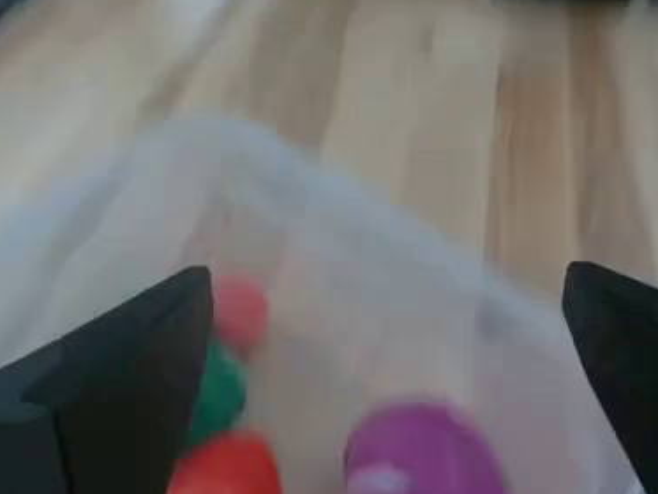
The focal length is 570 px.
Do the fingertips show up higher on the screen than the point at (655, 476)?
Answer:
Yes
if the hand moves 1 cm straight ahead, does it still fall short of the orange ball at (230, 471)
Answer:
Yes
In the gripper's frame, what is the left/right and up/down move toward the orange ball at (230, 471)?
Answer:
40 mm left; 74 mm down
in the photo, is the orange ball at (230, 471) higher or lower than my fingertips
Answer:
Lower
